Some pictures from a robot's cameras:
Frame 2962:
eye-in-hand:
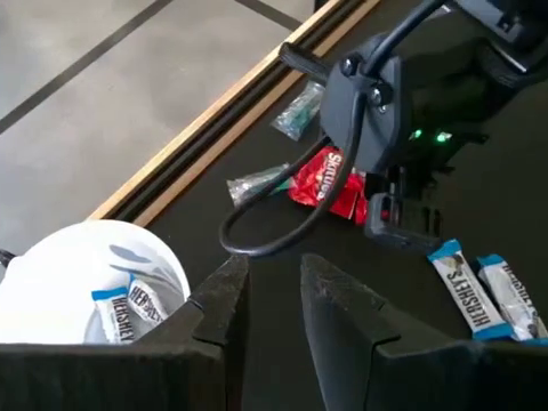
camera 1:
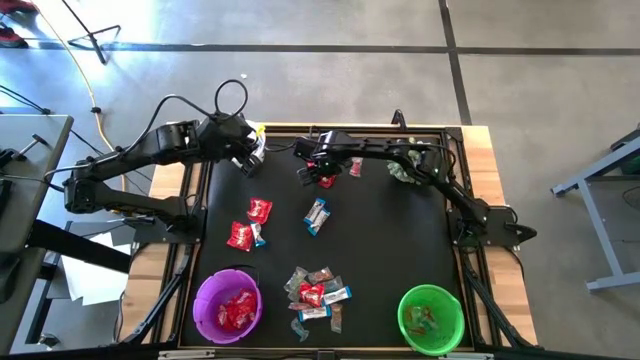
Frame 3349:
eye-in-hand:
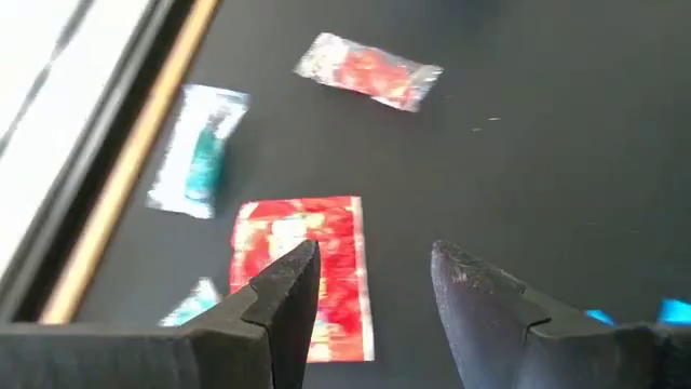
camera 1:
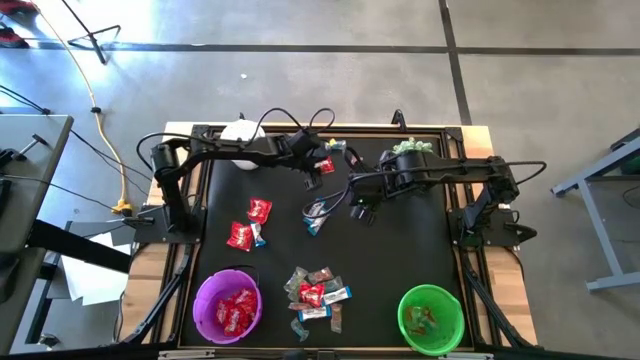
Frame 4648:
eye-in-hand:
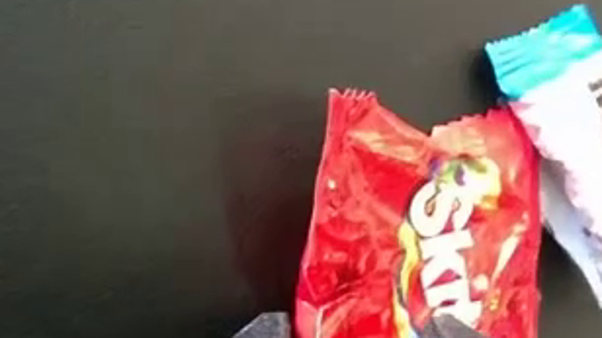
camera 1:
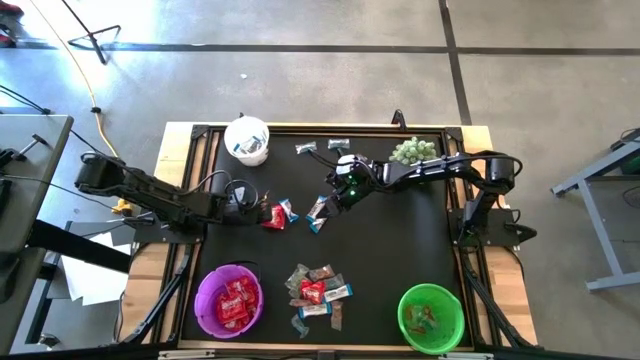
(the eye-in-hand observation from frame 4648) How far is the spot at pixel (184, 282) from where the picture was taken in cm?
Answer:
10
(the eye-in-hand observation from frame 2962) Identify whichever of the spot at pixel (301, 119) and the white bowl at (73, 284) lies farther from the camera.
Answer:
spot at pixel (301, 119)
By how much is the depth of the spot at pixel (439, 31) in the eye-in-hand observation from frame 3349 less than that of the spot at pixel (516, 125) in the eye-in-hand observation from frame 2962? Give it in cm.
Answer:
23
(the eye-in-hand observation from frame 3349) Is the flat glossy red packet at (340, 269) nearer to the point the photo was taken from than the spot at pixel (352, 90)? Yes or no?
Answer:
yes
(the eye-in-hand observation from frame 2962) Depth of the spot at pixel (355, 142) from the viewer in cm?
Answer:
21
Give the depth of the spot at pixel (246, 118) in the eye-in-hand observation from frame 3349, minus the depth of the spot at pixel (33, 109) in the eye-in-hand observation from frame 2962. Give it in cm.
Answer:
-139
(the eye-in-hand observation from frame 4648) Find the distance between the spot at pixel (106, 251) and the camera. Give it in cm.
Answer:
9
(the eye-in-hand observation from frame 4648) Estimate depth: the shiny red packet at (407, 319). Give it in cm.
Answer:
10
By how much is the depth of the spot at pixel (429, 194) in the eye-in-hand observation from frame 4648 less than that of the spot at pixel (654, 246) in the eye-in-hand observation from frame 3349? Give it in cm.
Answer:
7
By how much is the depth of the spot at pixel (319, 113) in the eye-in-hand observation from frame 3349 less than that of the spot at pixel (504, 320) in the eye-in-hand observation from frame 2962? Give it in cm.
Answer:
13
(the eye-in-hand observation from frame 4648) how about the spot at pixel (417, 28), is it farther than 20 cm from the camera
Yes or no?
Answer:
no
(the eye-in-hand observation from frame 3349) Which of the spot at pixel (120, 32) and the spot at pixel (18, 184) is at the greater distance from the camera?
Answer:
spot at pixel (120, 32)
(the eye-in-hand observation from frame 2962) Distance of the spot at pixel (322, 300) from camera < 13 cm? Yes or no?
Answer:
yes
